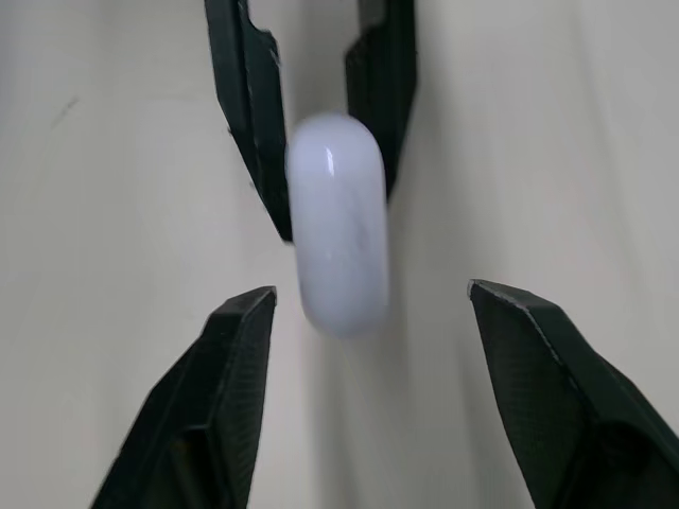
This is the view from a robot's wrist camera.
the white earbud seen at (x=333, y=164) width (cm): 2.0
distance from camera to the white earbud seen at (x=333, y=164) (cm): 8.1
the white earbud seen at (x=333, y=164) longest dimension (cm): 4.7
